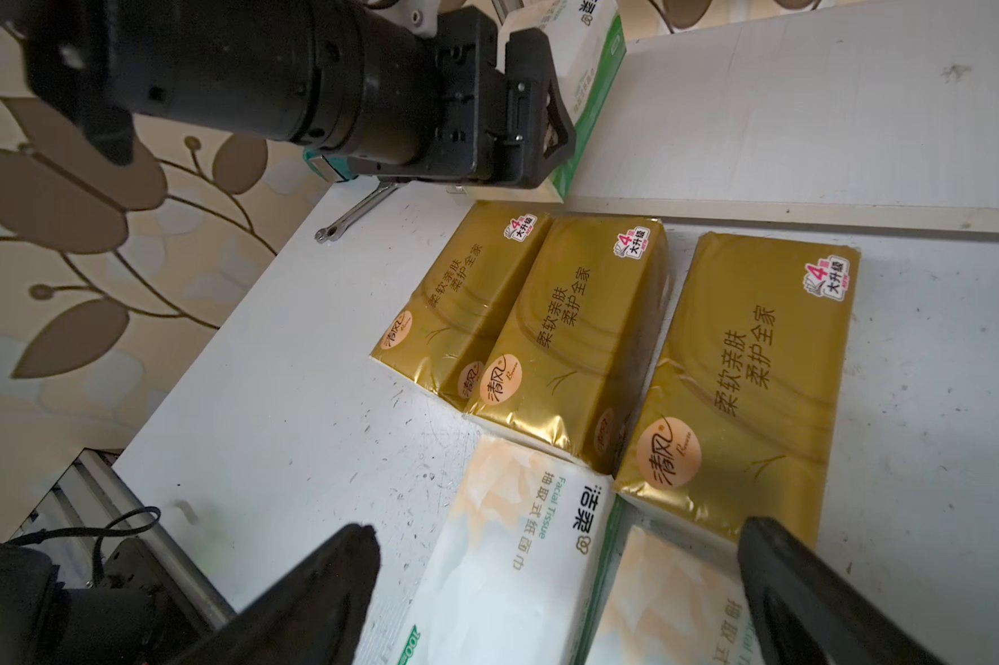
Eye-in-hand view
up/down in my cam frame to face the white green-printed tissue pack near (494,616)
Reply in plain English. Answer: Move the hand down.
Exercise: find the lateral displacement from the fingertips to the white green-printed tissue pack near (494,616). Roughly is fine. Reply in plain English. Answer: For the white green-printed tissue pack near (494,616): 0.03 m to the left.
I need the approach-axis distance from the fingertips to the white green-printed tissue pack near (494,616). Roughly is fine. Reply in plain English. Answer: Estimated 0.05 m.
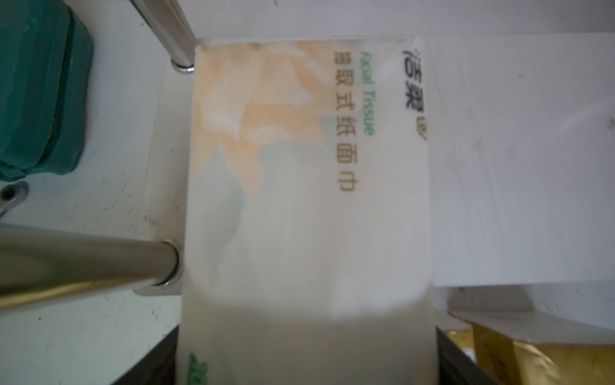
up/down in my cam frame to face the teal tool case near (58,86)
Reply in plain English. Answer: Move the hand up.
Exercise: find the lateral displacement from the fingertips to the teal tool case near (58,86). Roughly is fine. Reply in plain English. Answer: For the teal tool case near (58,86): 0.25 m to the left.
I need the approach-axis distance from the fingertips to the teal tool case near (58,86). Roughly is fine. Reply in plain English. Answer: Estimated 0.18 m.
